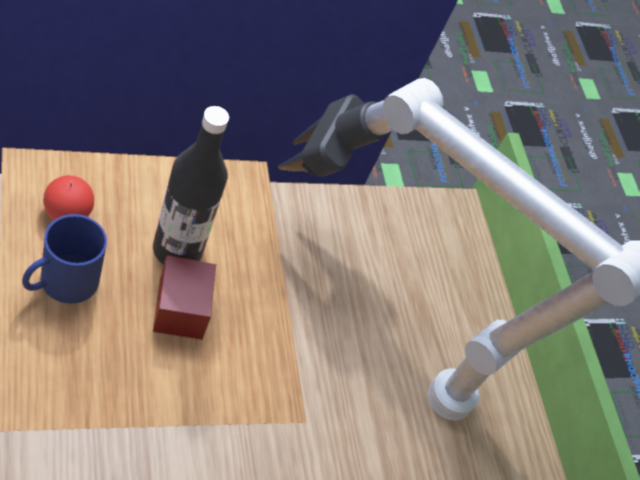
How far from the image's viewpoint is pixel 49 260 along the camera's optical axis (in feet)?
4.399

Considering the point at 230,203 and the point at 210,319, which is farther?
the point at 230,203

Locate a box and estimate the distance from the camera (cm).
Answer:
(184, 298), 138.6 cm

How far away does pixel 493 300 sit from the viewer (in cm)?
161.7

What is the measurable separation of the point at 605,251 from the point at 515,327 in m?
0.196

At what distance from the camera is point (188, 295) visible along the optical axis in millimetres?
1390

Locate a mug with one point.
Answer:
[71, 247]

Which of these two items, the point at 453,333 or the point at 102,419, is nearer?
the point at 102,419

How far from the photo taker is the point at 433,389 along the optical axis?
4.789 ft

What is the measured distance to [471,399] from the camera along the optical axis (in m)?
1.457

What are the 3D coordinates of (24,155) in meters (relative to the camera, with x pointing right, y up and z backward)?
(-0.445, 0.127, -1.528)

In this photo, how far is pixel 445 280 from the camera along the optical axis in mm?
1614

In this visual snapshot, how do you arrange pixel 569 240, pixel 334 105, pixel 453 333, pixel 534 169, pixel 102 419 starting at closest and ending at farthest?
1. pixel 569 240
2. pixel 102 419
3. pixel 334 105
4. pixel 453 333
5. pixel 534 169

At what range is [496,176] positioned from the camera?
1208 millimetres

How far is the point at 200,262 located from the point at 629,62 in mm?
2083

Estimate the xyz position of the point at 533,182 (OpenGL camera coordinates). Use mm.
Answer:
(251, 68, -1194)

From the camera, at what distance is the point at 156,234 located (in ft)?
4.807

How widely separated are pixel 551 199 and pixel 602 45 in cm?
209.0

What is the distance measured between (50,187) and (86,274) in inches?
6.39
